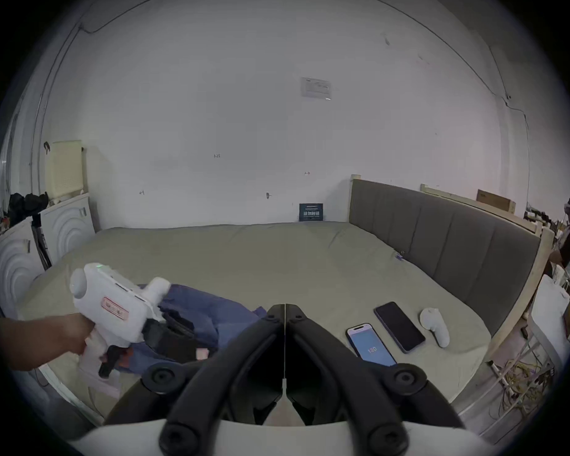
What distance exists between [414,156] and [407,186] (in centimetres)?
29.5

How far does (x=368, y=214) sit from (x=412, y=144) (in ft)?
3.17

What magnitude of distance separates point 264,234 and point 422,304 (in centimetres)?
80.9

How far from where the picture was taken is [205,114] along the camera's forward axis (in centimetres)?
92.9

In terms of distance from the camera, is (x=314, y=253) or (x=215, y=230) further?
(x=215, y=230)

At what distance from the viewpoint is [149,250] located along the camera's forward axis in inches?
28.35

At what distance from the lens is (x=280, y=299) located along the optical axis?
47.5 cm

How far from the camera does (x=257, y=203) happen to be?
1.18 metres

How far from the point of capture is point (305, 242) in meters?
0.85

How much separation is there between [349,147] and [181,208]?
1.29 m

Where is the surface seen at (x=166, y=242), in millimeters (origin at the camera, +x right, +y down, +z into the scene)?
(-658, 80, 825)

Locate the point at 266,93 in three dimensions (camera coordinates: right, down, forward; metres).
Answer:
(-0.125, -0.894, 0.944)

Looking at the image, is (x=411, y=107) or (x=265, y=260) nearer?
(x=265, y=260)

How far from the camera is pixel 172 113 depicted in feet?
2.88

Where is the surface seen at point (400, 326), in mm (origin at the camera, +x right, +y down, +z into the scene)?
(298, 254, 340)

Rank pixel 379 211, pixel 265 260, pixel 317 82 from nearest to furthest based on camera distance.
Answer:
pixel 265 260, pixel 379 211, pixel 317 82

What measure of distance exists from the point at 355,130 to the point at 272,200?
815 millimetres

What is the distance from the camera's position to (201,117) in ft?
3.06

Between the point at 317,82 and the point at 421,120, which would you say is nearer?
the point at 317,82

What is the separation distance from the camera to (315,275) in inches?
22.81

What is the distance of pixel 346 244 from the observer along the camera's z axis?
795mm

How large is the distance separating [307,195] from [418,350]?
3.589 feet

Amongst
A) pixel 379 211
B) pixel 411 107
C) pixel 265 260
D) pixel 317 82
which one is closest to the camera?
pixel 265 260
